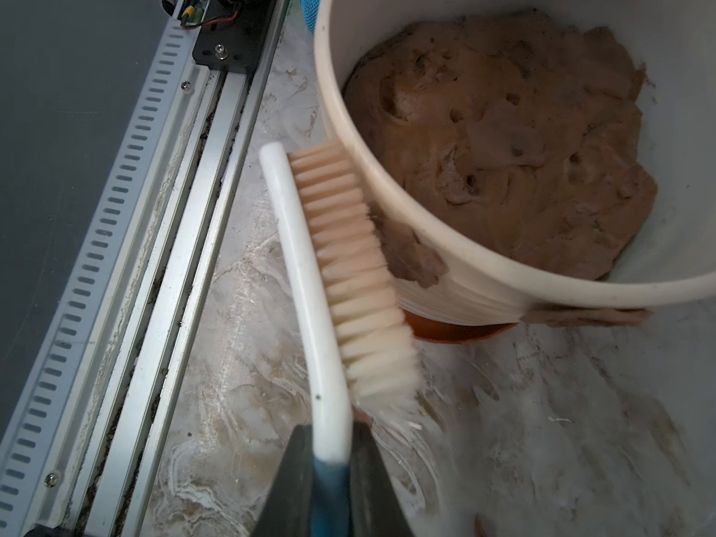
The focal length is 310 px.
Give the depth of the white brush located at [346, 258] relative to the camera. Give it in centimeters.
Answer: 9.2 cm
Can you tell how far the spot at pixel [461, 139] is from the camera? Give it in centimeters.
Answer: 16.6 cm
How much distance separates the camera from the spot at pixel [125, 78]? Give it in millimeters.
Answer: 316 mm
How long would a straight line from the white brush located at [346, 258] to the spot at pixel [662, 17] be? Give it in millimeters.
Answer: 205 mm
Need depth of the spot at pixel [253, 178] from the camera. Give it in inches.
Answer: 11.6 in
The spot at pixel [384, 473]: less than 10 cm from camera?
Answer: yes
